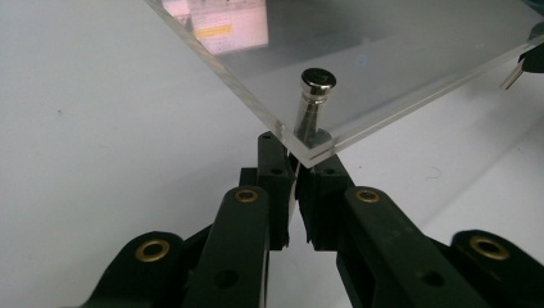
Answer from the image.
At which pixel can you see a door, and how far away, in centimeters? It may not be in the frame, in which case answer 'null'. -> null
More than 17 cm between the camera and the point at [508, 149]? Yes or no? -> Yes.
Is the point at [34, 266] nearer than 6 cm to the camera or not? Yes or no? -> No.
